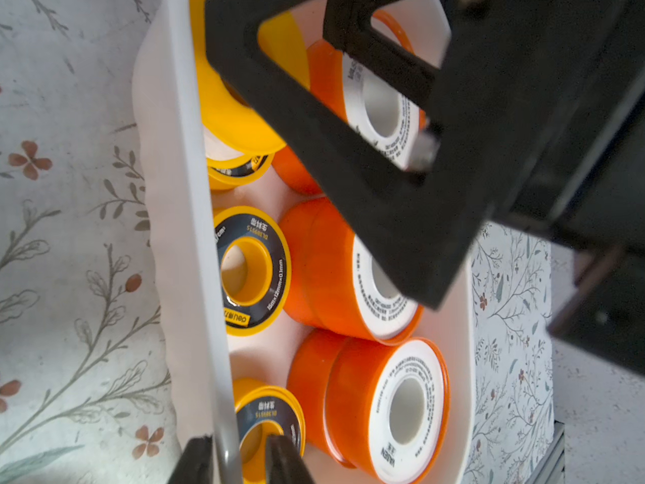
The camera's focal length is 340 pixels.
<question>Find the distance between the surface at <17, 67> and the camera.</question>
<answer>I'd say 9.6 centimeters.</answer>
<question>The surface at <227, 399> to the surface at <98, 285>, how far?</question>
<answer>It comes to 7.6 centimeters.</answer>
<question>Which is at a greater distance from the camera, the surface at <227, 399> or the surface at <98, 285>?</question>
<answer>I'd go with the surface at <98, 285>.</answer>
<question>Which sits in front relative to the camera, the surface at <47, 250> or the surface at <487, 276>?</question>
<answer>The nearer one is the surface at <47, 250>.</answer>
